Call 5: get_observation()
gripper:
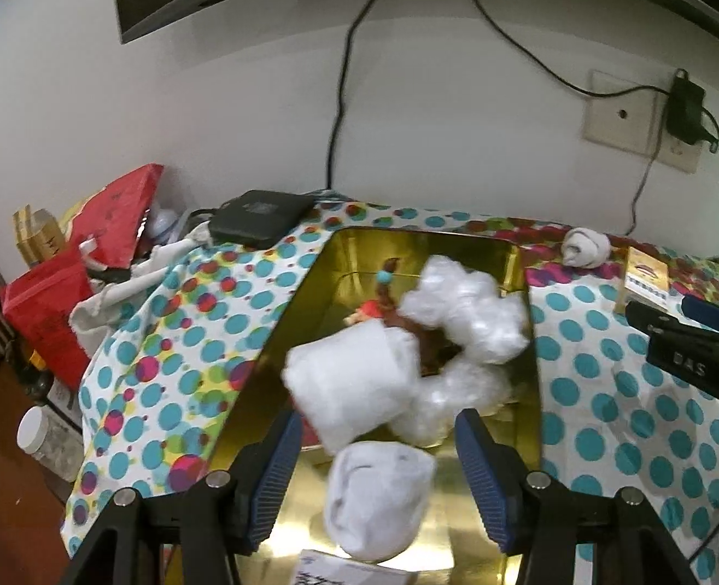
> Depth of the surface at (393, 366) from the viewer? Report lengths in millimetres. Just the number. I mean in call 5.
142
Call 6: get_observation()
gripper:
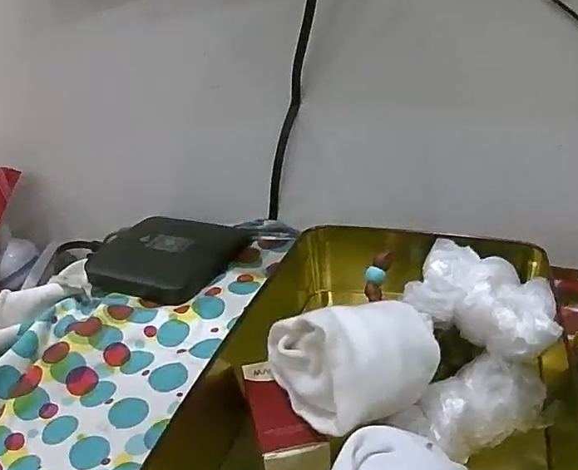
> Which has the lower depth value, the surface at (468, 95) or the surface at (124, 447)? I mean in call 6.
surface at (124, 447)
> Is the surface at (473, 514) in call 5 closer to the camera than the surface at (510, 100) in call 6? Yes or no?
Yes.
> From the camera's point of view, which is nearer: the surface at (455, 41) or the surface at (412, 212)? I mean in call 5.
surface at (455, 41)
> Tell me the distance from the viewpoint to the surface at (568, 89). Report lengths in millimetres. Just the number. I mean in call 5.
255
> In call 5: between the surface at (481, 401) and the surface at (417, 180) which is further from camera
surface at (417, 180)
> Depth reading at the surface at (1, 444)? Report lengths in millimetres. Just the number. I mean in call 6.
245
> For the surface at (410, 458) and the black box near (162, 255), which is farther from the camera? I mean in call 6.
black box near (162, 255)
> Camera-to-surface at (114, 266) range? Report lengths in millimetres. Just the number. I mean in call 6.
388
